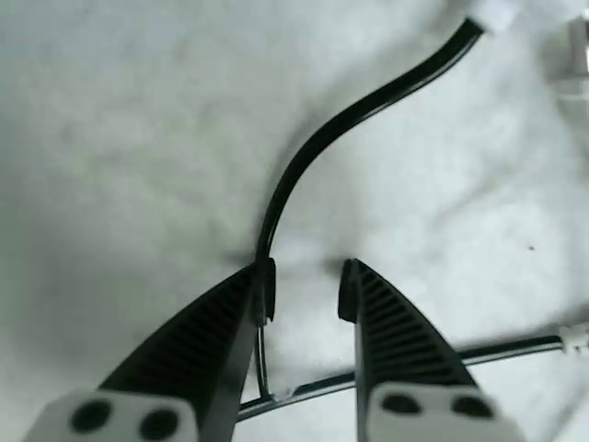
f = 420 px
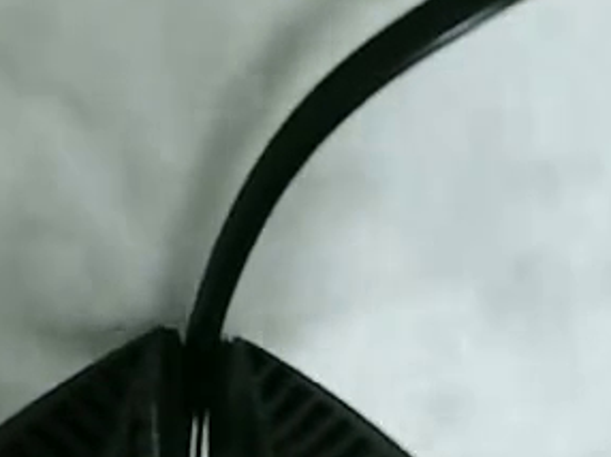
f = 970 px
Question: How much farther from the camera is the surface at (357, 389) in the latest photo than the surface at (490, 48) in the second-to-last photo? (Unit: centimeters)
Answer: 2.8 cm

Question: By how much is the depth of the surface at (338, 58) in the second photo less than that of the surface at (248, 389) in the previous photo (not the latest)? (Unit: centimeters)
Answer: 3.3 cm

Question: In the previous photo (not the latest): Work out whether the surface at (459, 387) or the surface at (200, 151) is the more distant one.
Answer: the surface at (200, 151)

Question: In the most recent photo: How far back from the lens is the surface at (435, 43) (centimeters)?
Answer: 10.7 cm

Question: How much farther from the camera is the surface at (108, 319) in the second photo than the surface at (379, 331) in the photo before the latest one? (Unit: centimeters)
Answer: 2.6 cm

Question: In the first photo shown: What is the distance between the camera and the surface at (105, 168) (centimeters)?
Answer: 11.9 cm

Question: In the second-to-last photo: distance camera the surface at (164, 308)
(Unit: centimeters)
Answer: 13.3 cm

